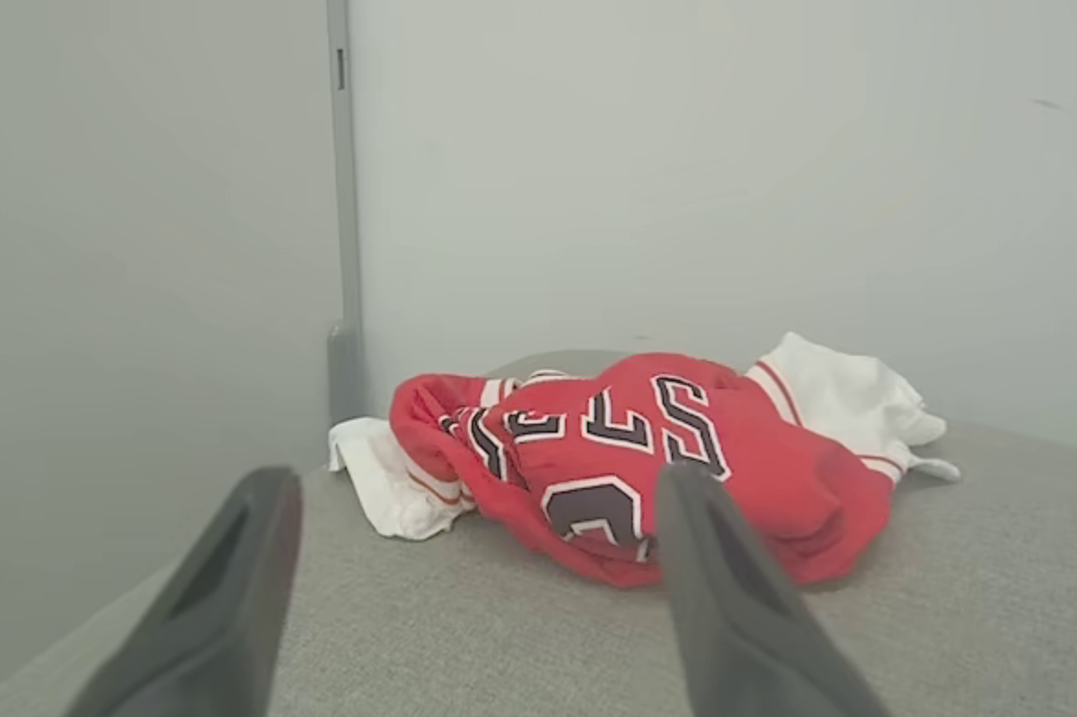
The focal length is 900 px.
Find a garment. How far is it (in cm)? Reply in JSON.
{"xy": [542, 446], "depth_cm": 34.1}
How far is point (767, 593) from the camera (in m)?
0.082
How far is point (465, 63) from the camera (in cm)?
82.7
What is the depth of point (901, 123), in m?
0.648
